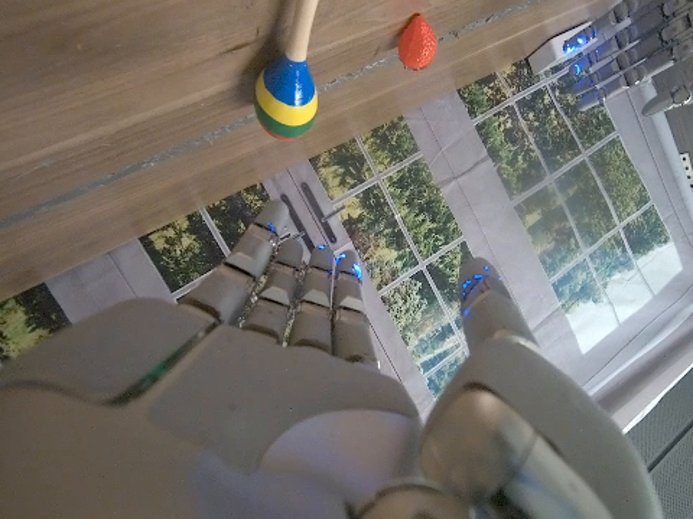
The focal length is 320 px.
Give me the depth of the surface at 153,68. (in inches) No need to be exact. Around 9 in.
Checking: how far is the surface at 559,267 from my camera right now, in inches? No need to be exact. 30 in or so.
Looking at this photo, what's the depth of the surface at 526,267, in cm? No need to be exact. Close to 74 cm.
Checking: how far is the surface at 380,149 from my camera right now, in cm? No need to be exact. It's 69 cm away.
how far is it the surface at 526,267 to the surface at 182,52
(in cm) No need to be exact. Best guess: 75 cm.
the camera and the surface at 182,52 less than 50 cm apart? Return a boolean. true
